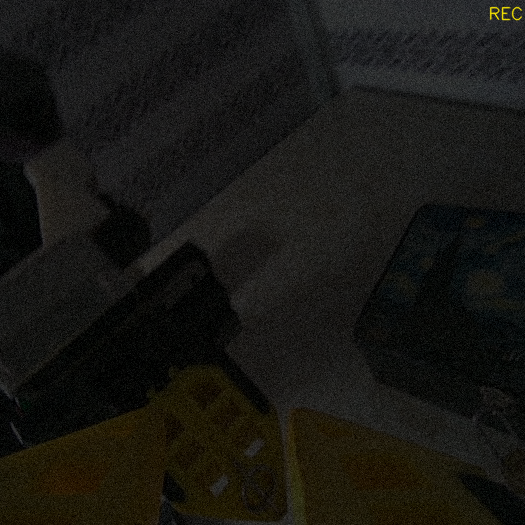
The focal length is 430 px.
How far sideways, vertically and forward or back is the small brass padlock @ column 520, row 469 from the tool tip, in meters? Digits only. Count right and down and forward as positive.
[0.224, 0.210, 0.153]

